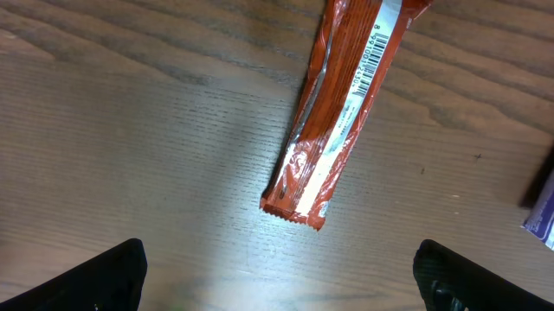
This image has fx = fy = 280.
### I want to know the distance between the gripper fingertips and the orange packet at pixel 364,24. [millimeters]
approximately 111 mm

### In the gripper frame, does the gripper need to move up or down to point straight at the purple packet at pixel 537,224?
down

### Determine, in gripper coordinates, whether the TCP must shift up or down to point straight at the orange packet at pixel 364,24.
up

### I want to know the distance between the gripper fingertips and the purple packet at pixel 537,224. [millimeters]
approximately 224 mm

